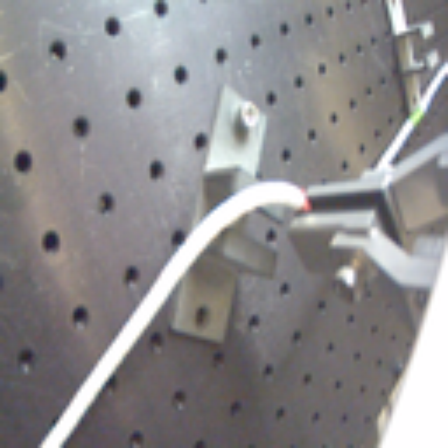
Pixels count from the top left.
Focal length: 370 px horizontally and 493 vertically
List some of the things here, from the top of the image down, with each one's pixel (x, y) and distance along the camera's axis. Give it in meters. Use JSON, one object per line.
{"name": "metal bracket", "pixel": [411, 68], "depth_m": 0.272}
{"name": "silver screw", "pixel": [246, 113], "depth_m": 0.174}
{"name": "metal bracket", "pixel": [204, 299], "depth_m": 0.163}

